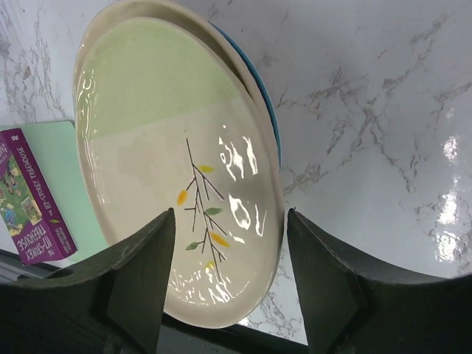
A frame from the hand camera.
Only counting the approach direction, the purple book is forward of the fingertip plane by 139 mm.
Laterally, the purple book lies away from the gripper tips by 291 mm left.
